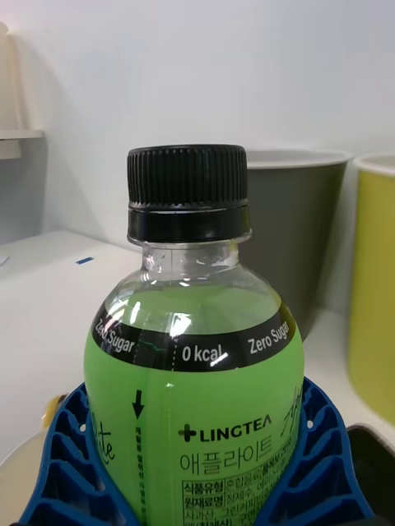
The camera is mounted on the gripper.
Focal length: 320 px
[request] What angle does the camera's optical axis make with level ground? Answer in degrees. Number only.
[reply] 23
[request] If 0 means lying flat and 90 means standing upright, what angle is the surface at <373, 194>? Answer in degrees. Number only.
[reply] 87
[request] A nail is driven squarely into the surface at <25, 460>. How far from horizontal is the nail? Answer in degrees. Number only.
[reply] 87
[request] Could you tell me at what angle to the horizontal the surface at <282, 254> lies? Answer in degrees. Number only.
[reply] 81
